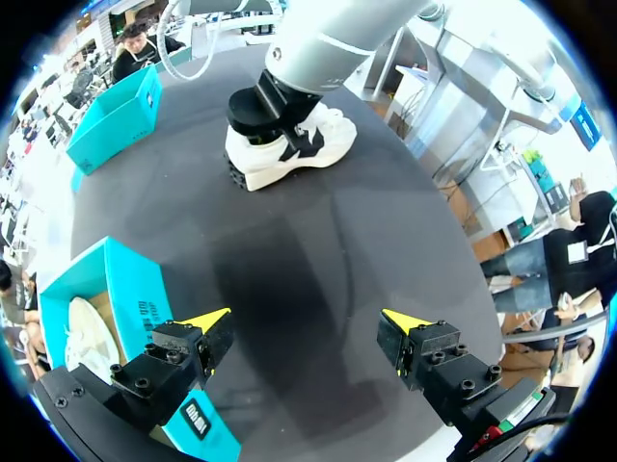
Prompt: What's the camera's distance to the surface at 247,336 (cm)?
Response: Depth: 27.8 cm.

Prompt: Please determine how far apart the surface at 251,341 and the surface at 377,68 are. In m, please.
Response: Somewhere around 2.490 m.

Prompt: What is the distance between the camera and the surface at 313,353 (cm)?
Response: I'd estimate 28.1 cm.

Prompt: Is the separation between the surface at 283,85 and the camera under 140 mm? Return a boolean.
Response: False

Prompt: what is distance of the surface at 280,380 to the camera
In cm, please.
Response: I'd say 25.7 cm.

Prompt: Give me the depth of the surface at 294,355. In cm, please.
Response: That's 27.6 cm.

